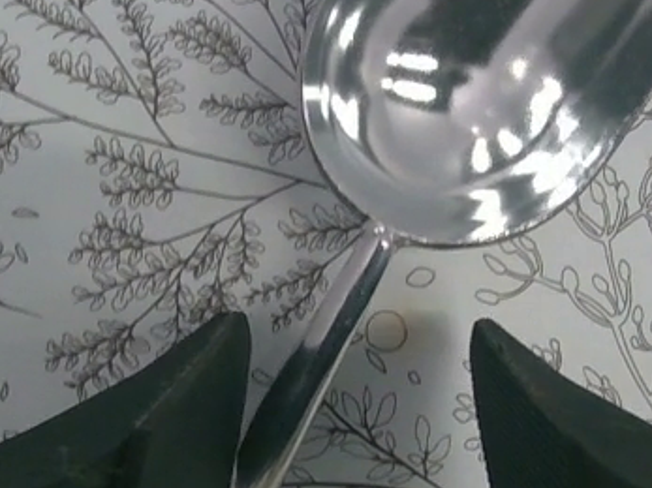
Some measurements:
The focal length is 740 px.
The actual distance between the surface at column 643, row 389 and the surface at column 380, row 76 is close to 10 cm.
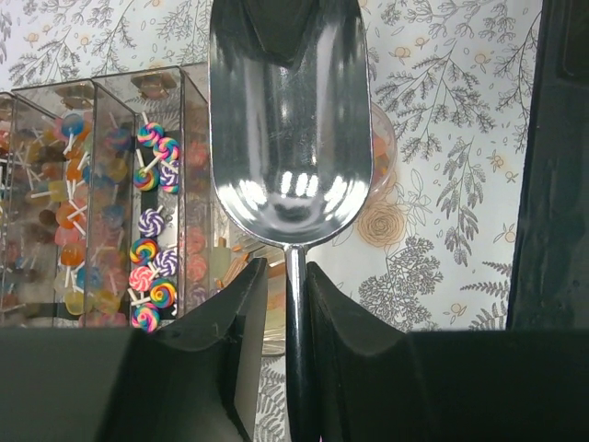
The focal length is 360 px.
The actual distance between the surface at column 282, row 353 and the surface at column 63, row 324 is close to 21 cm.
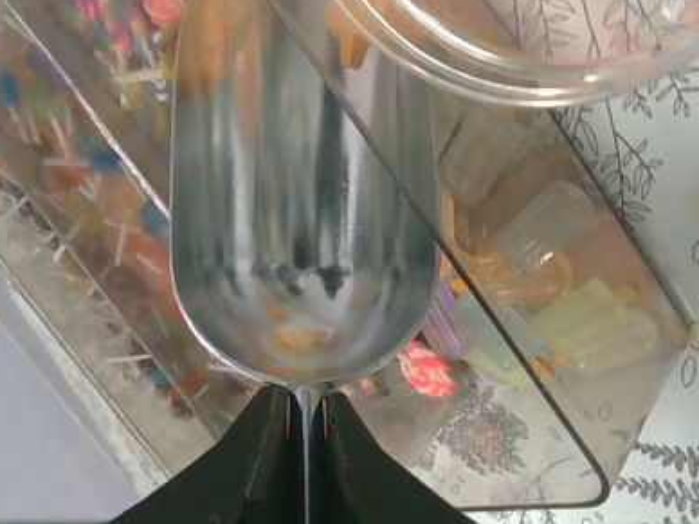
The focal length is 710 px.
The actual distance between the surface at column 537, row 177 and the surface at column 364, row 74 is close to 6 cm.
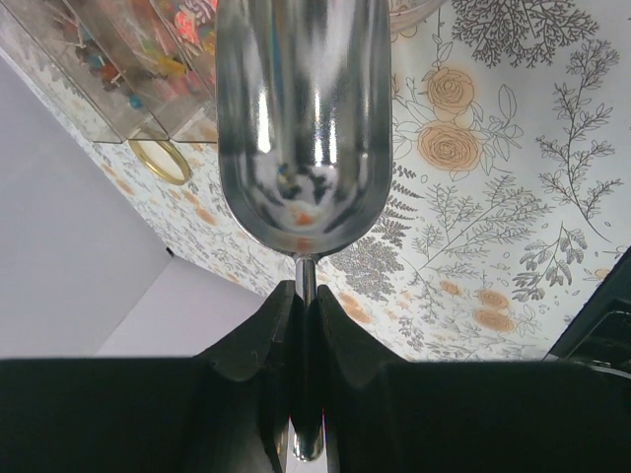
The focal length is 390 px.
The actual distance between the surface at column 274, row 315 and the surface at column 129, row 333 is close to 84 cm.
